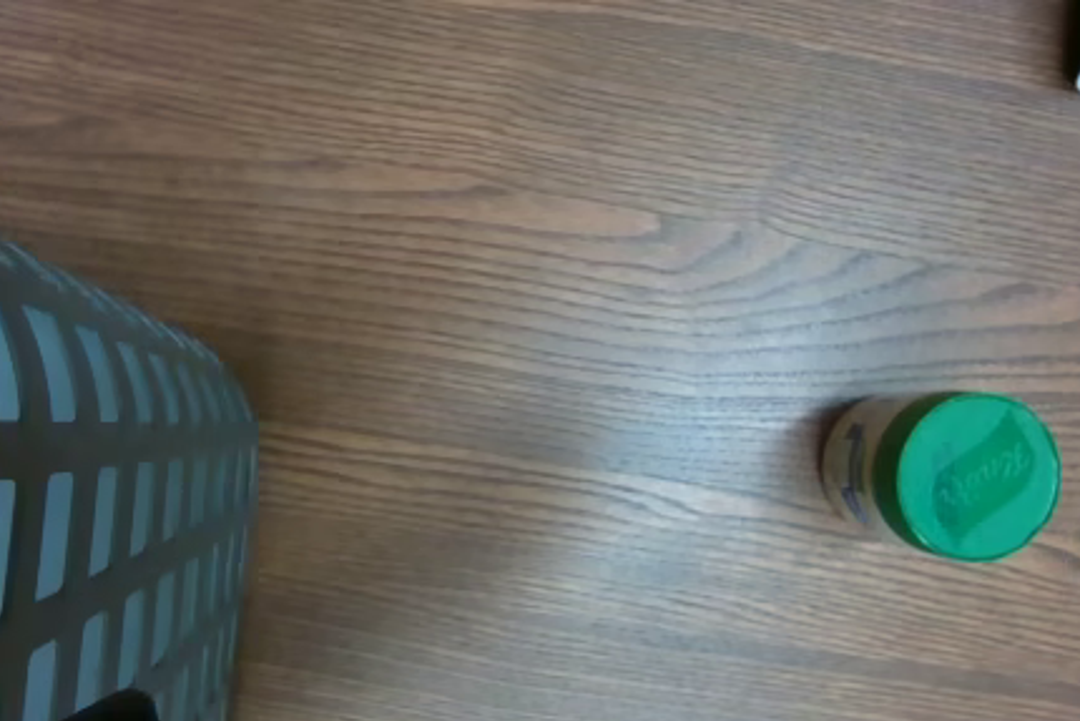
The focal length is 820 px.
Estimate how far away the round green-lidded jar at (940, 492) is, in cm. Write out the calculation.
Real size ≈ 6.1 cm
Edge pixels: (940, 393), (940, 553)
Apparent size = 553 − 393 = 160 px
Depth = focal length × real size ÷ apparent size = 820 × 6.1 ÷ 160 = 31.3 cm
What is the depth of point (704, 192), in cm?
38.1
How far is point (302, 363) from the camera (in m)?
0.374
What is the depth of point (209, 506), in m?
0.282
